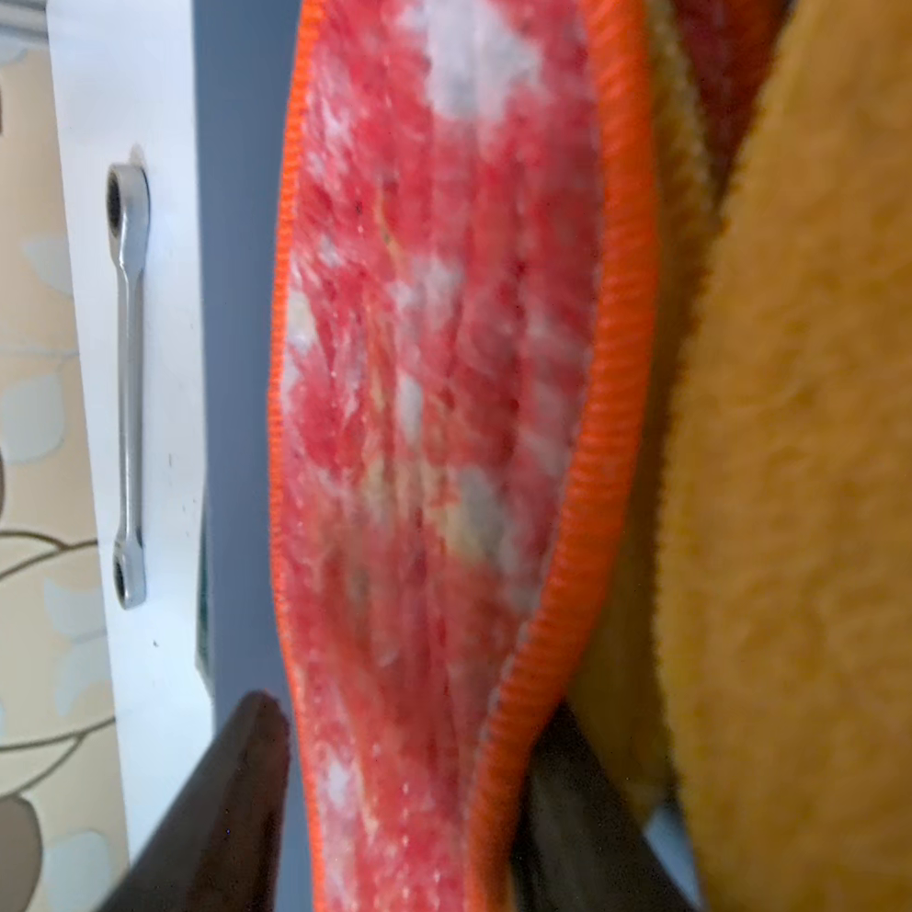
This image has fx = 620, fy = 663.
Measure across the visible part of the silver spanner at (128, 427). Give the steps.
Real span ~ 21.5 cm
Edges: (128, 163), (128, 608)
Span in the image = 608 - 163 = 445 px
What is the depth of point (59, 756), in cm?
49.1
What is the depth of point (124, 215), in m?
0.27
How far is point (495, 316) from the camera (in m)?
0.07
